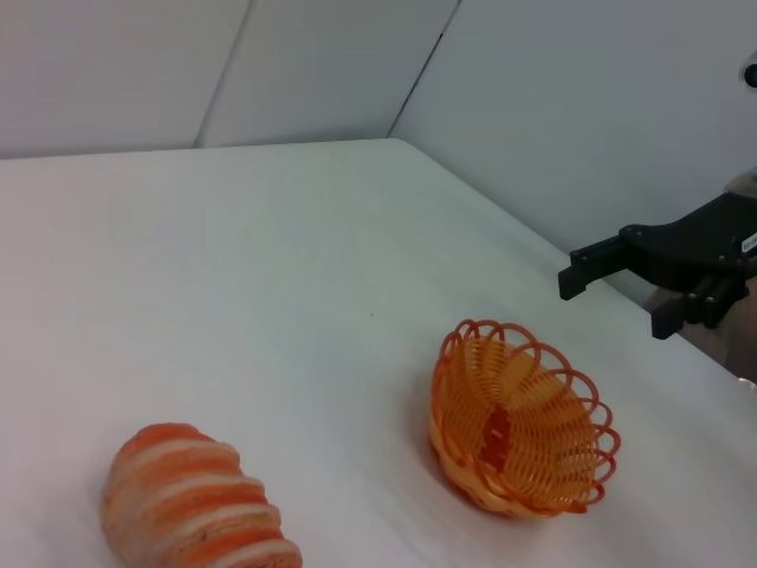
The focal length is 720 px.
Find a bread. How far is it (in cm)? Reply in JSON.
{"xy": [195, 502], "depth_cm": 27.7}
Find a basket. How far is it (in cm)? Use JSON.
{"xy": [556, 426], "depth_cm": 49.2}
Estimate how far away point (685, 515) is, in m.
0.534
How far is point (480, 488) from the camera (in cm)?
39.6
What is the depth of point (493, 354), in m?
0.517
